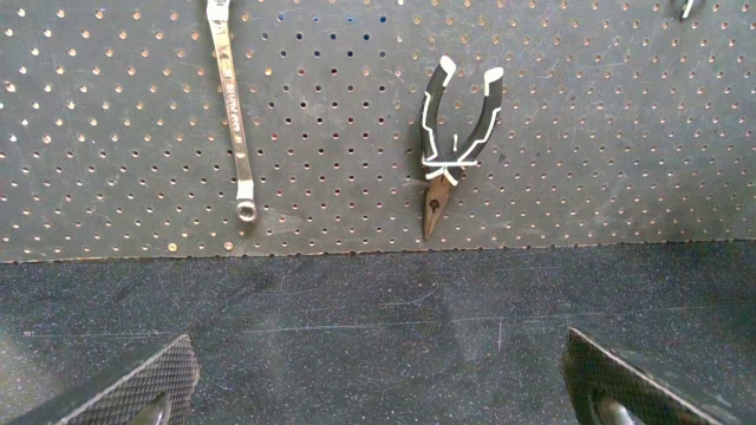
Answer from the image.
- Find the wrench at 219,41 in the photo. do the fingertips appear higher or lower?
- The fingertips are lower in the photo.
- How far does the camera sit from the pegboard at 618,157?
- Roughly 35.5 cm from the viewpoint.
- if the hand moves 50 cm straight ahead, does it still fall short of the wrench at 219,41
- No
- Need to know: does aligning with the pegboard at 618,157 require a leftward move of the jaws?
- No
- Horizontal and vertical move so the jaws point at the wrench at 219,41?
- 12.3 cm left and 6.2 cm up to line up with the wrench at 219,41.
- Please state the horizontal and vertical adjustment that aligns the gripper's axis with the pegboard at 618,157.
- Aligning the claw with the pegboard at 618,157 in the gripper frame takes 21.4 cm right and 3.8 cm down.
